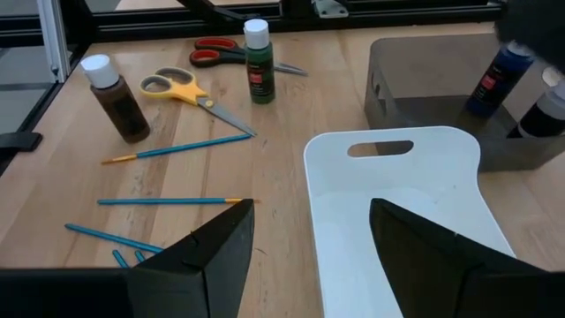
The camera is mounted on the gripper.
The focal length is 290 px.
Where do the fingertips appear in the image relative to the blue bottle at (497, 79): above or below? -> Below.
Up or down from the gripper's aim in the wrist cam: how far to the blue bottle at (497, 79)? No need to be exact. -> 3 cm up.
